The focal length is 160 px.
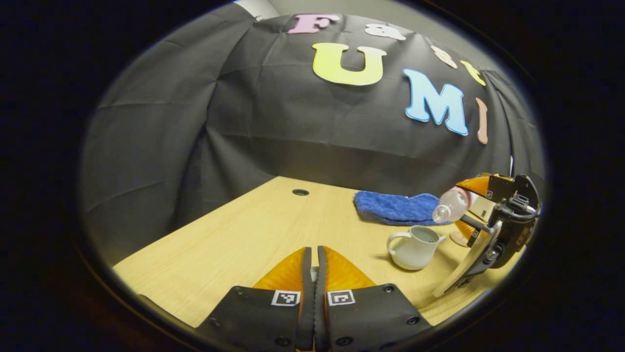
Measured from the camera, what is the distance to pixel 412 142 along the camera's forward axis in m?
0.544

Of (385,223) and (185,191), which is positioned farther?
(185,191)

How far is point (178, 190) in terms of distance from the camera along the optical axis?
54.8 centimetres

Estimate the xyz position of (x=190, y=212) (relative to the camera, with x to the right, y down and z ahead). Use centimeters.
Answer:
(-66.2, 19.7, 64.2)

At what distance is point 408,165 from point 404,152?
0.220 ft

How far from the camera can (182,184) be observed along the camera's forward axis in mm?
571

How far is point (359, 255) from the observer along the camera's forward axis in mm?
237

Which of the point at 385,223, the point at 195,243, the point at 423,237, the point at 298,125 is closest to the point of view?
the point at 195,243

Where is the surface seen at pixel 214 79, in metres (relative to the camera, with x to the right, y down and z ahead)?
(-0.499, -0.581, 0.507)

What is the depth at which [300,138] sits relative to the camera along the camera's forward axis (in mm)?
603

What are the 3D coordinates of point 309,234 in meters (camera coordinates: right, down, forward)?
(-0.007, 0.119, 0.287)

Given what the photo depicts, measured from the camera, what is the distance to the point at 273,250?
0.730 feet

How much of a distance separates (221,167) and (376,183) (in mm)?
706

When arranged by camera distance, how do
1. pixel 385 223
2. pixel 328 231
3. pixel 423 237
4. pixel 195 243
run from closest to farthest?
pixel 195 243 < pixel 423 237 < pixel 328 231 < pixel 385 223

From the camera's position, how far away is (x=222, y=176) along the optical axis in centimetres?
66.6

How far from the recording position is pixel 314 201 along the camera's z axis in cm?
46.9

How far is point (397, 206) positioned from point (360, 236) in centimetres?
19.3

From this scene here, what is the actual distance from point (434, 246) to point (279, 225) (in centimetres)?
29.5

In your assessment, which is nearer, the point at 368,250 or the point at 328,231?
the point at 368,250

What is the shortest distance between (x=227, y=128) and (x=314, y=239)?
0.655 metres

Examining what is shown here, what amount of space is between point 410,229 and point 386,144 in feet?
1.501

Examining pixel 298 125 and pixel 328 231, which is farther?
pixel 298 125

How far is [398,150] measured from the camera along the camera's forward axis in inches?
22.15
